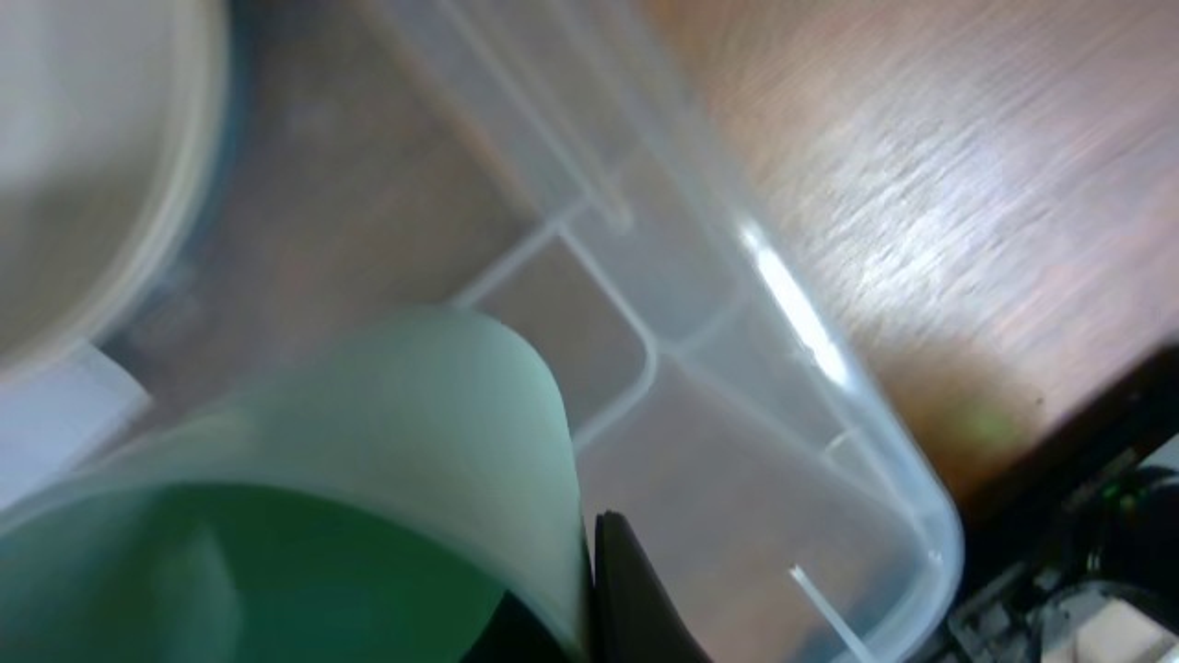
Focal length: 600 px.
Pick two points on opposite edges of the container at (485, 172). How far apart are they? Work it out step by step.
Real size ≈ 29.6 cm
Edges: (240, 149), (905, 431)
Size in pixels = √((905 − 240)² + (431 − 149)²) = 722 px
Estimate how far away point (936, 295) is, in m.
0.26
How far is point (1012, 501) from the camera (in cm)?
30.9
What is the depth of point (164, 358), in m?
0.20
